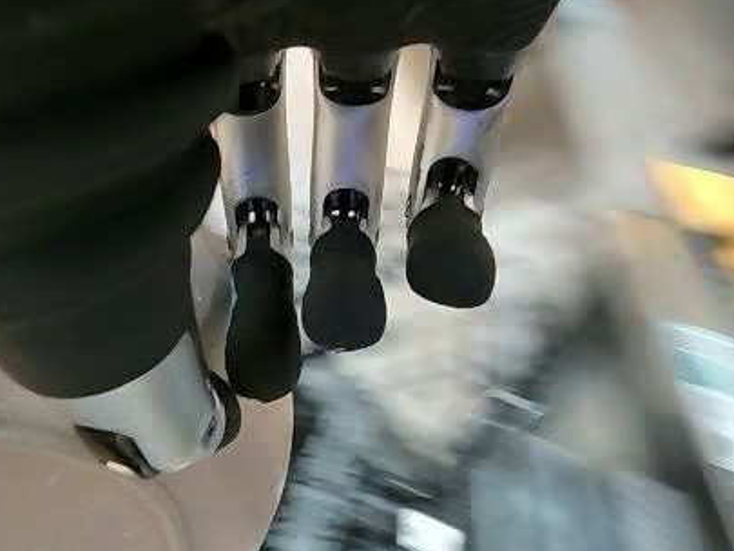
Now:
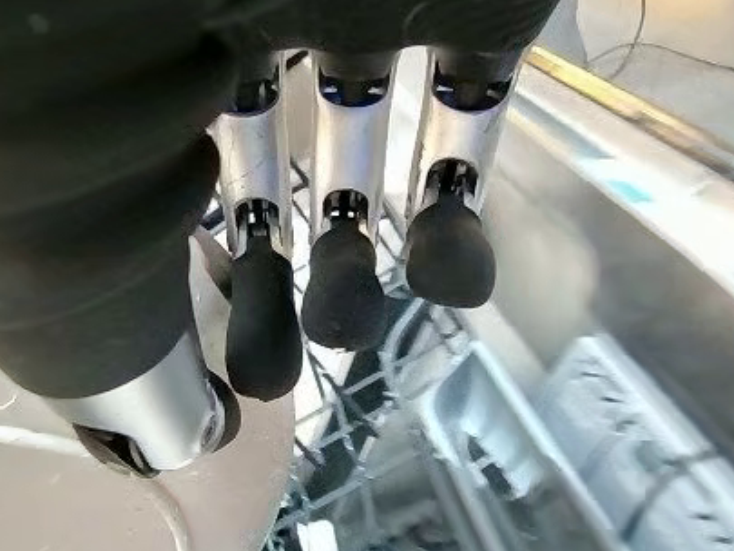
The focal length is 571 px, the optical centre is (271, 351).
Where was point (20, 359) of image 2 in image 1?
on the gripper
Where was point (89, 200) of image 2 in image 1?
on the gripper
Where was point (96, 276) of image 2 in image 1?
on the gripper
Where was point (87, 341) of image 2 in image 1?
on the gripper
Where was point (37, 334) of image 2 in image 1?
on the gripper
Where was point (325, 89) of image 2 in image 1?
on the gripper
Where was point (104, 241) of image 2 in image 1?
on the gripper
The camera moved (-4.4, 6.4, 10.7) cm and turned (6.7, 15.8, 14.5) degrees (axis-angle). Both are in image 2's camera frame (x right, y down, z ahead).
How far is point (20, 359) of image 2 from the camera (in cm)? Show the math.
In image 1: it moves with the camera, so can't triangulate
Depth by eye ~ 7.5 cm
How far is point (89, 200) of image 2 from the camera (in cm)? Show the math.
In image 1: it moves with the camera, so can't triangulate
Depth by eye ~ 6.1 cm
